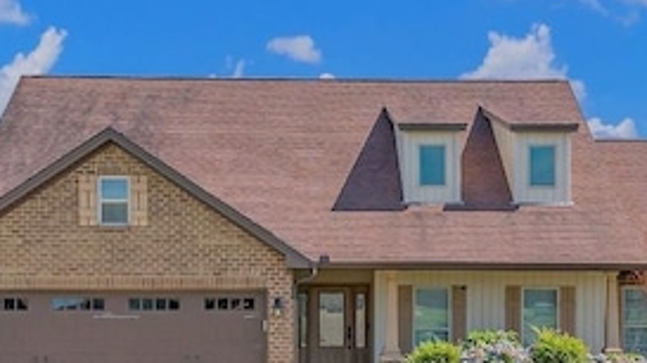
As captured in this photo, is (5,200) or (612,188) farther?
(612,188)

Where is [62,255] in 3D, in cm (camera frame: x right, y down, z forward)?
(-448, 128, 1850)

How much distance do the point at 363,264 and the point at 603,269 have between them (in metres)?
4.59

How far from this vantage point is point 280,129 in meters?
23.7

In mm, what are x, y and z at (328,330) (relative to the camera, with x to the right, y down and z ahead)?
(111, 3111, 21815)

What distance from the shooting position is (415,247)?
20139 mm

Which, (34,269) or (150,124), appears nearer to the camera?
(34,269)

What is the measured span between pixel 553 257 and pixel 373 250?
3.46m

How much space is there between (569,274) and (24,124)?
40.3ft

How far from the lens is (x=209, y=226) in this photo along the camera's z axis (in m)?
18.4

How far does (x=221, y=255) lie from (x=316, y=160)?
5.00 meters

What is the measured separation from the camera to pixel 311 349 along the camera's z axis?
21775 mm

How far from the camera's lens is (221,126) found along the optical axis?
23654mm

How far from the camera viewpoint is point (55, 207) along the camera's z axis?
18537 mm

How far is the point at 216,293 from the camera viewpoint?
61.1 ft

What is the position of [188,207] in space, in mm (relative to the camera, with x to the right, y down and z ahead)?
(-2333, 458, 18478)

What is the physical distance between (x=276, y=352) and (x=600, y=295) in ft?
21.7

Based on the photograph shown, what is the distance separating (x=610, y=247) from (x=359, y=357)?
18.5ft

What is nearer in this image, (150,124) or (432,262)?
(432,262)

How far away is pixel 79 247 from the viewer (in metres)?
18.5

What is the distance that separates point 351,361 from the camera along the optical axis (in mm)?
21750
